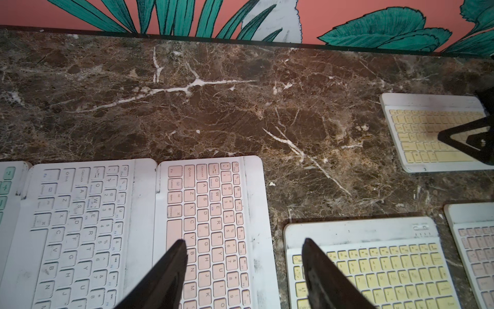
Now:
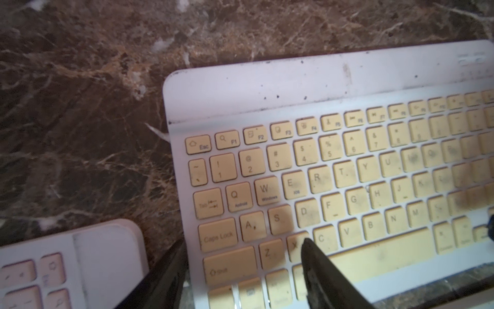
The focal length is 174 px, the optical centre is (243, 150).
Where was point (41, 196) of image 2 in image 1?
[236, 146]
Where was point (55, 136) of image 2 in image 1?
[241, 129]
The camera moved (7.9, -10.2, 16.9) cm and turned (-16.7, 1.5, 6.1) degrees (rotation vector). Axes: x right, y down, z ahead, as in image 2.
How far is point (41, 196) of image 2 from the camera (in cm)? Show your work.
Match in image 1: (236, 146)
Lens distortion: small
Without the rotation = (236, 146) rotated by (16.7, -1.5, -6.1) degrees = (228, 95)
Disparity in x = 228 - 41 = 187 px
Pixels from centre = 228 - 243 = -15 px
Depth = (focal length · move right - pixels from centre · move ahead) / disparity = (174 · 7.9 - (-15) · 16.9) / 187 = (1374.6 - (-253.5)) / 187 = 1628.1 / 187 = 8.7 cm
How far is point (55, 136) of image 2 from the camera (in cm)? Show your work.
Match in image 1: (241, 129)
Lens distortion: small
Without the rotation = (241, 129) rotated by (16.7, -1.5, -6.1) degrees = (231, 75)
Disparity in x = 231 - 55 = 176 px
Pixels from centre = 231 - 243 = -12 px
Depth = (focal length · move right - pixels from centre · move ahead) / disparity = (174 · 7.9 - (-12) · 16.9) / 176 = (1374.6 - (-202.8)) / 176 = 1577.4 / 176 = 9.0 cm
